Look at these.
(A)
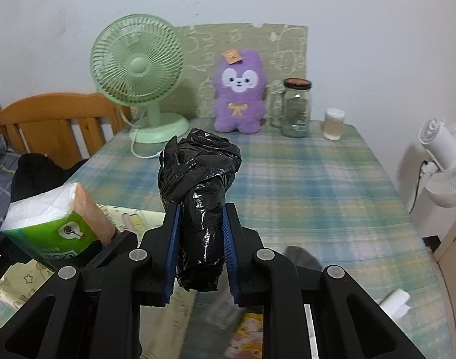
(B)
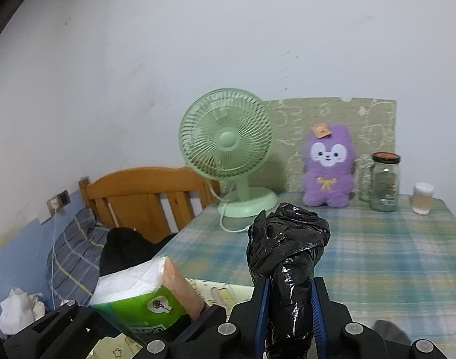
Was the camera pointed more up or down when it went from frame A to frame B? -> up
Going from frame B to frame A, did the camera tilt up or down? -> down
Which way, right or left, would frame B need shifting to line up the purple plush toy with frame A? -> left
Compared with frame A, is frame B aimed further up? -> yes
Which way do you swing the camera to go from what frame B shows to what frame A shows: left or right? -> right
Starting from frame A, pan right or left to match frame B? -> left
